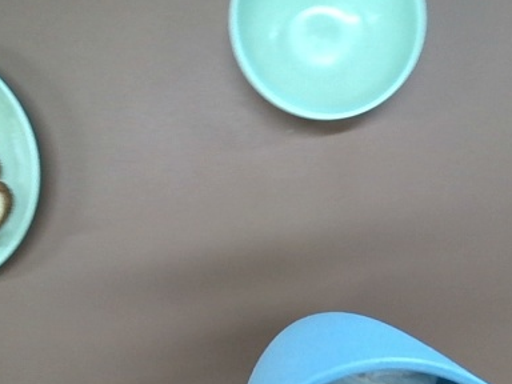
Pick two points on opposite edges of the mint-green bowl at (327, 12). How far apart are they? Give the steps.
True span ≈ 13.8 cm
Edges: (230, 20), (426, 20)
Span in the image = 426 - 230 = 196 px
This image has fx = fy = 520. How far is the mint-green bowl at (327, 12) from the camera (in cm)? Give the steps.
Depth = focal length · true span / span in the image = 520 · 13.8 / 196 = 36.6 cm
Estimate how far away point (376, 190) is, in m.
0.426
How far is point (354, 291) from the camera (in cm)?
43.8
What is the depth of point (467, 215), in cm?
43.0
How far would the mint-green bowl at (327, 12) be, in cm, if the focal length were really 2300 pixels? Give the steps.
Depth = focal length · true span / span in the image = 2300 · 13.8 / 196 = 161.9 cm
